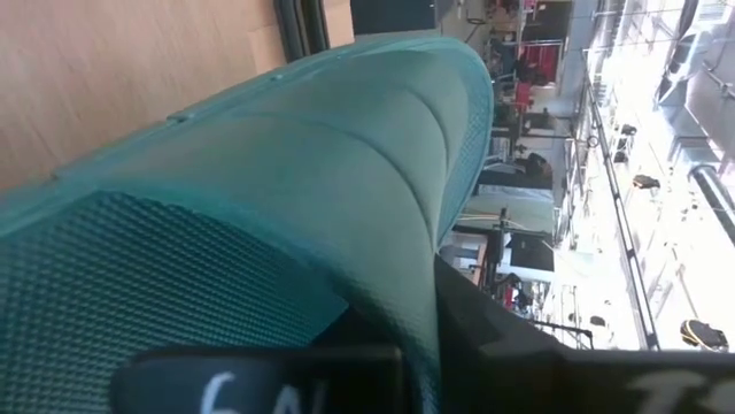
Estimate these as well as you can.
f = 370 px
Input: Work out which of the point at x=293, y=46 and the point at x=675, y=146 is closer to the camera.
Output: Measured from the camera, the closer of the point at x=293, y=46 and the point at x=675, y=146 is the point at x=293, y=46.
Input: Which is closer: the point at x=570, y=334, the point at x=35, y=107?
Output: Depth-wise, of the point at x=570, y=334 and the point at x=35, y=107, the nearer is the point at x=35, y=107.
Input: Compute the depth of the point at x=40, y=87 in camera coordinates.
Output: The point at x=40, y=87 sits 20.3 centimetres from the camera.
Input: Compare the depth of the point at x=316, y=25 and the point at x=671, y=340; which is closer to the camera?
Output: Between the point at x=316, y=25 and the point at x=671, y=340, the one more in the foreground is the point at x=316, y=25.
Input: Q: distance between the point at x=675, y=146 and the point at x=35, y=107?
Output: The 3D distance between the point at x=675, y=146 and the point at x=35, y=107 comes to 485.0 centimetres.
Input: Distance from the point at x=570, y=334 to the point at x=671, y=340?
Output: The point at x=671, y=340 and the point at x=570, y=334 sit about 77.5 centimetres from each other.
